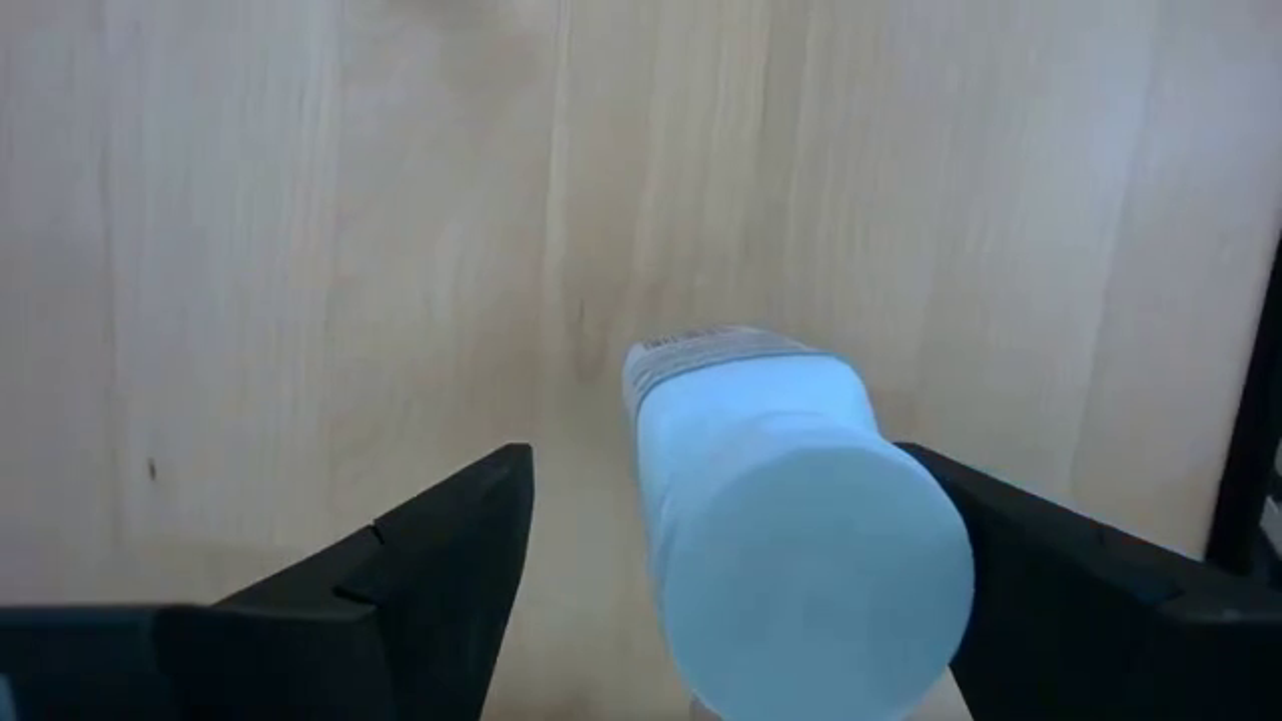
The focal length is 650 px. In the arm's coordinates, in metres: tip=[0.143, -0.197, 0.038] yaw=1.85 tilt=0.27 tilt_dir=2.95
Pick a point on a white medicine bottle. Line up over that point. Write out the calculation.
White medicine bottle: at (772, 481)
Spot straight below the gripper: (706, 479)
Offset right in the picture ≈ -0.002 m
Offset up in the picture ≈ 0.011 m
Picture right, in the arm's axes = (cos(yaw), sin(yaw)) = (cos(1.85), sin(1.85)) = (-0.276, 0.961)
Picture up, in the arm's axes = (-sin(yaw), cos(yaw)) = (-0.961, -0.276)
Move = offset right × picture right + offset up × picture up = -0.002 × (-0.276, 0.961) + 0.011 × (-0.961, -0.276) = (-0.010, -0.005) m
Target = tip + move = (0.143, -0.197) + (-0.010, -0.005) = (0.133, -0.202) m
Distance to move = √((-0.010)² + (-0.005)²) = 0.011 m
Already lined up (within 0.02 m)? 0.011 < 0.02, so yes
